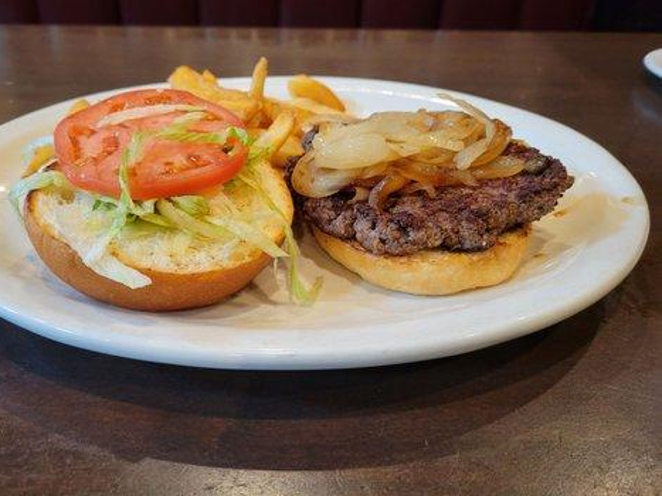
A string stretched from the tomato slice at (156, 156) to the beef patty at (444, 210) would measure 12 cm.
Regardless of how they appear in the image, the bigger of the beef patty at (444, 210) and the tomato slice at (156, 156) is the beef patty.
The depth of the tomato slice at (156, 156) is 42 cm.
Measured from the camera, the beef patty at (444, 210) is 43 cm away.
